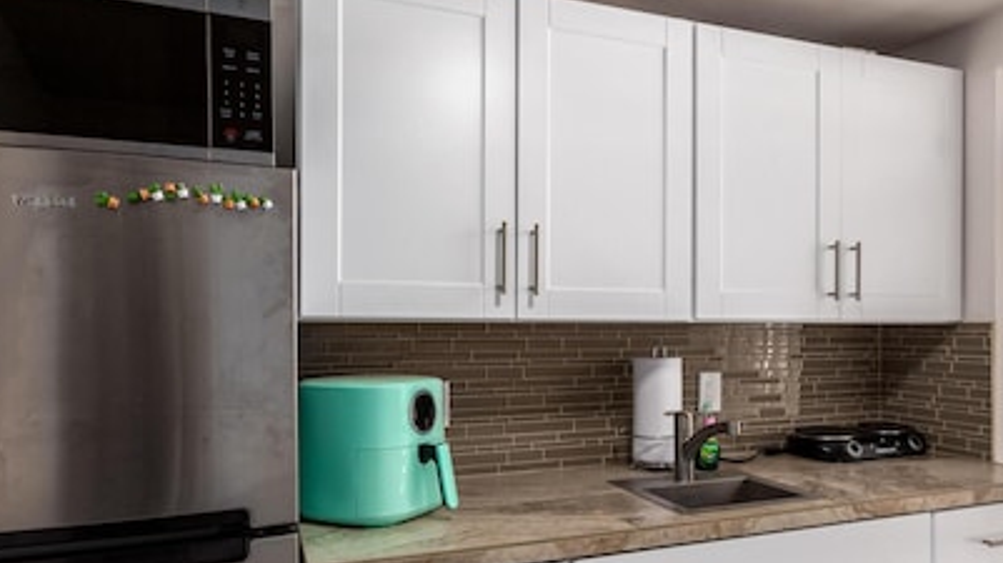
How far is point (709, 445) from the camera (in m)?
2.453
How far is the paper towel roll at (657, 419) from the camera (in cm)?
241.8
